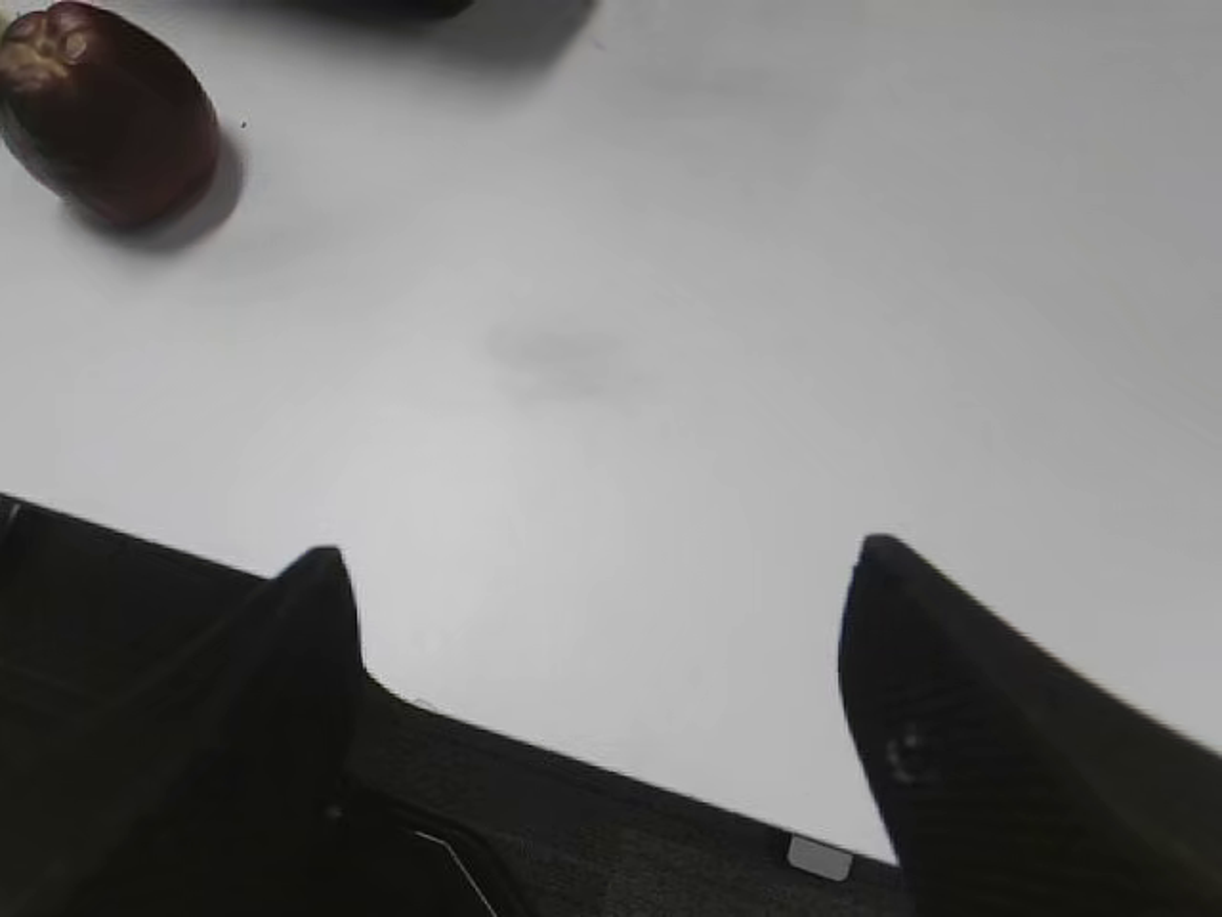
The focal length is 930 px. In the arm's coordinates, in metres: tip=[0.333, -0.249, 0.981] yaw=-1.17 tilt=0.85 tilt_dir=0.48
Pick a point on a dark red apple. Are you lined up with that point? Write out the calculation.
Dark red apple: pixel (105, 115)
Spot straight below the gripper: (652, 752)
Gap right in the picture ~ -0.189 m
Gap up in the picture ~ 0.219 m
Picture right, in the arm's axes = (cos(yaw), sin(yaw)) = (cos(-1.17), sin(-1.17)) = (0.390, -0.921)
Picture up, in the arm's axes = (-sin(yaw), cos(yaw)) = (0.921, 0.390)
Move = gap right * picture right + gap up * picture up = -0.189 * (0.390, -0.921) + 0.219 * (0.921, 0.390) = (0.128, 0.259) m
Goal = tip + move = (0.333, -0.249) + (0.128, 0.259) = (0.461, 0.010) m
Distance to move = sqrt(0.128**2 + 0.259**2) = 0.289 m
Lined up (within 0.02 m)? 0.289 >= 0.02, so no
